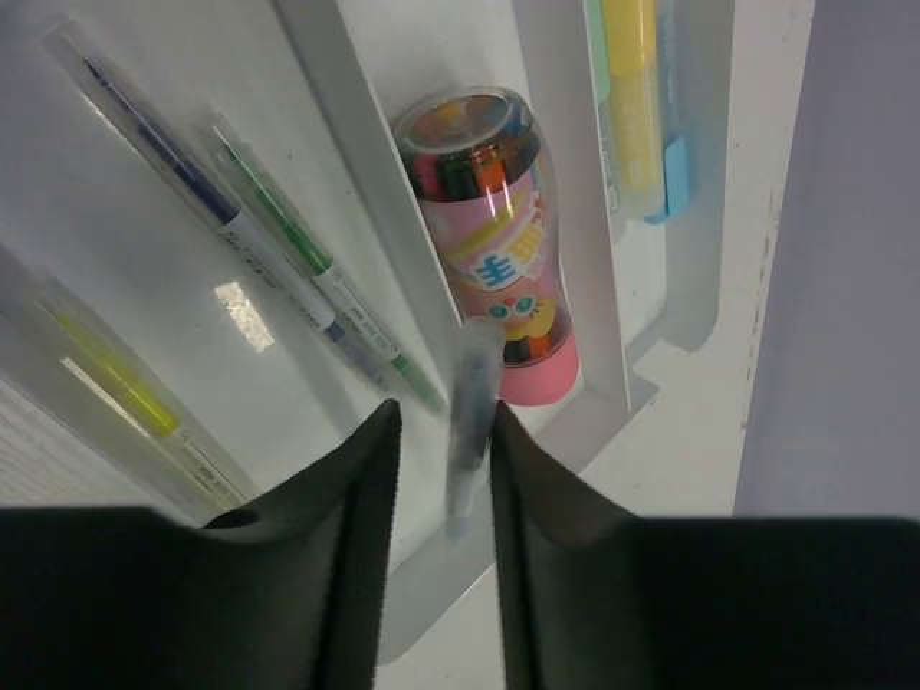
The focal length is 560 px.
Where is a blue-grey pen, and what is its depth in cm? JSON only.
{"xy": [112, 94], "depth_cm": 13.1}
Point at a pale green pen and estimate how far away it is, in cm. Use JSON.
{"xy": [232, 154], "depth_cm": 15.3}
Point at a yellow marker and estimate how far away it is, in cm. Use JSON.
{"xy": [630, 46], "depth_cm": 21.3}
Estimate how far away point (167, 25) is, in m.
0.132
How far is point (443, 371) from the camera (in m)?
0.238
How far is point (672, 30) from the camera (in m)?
0.237
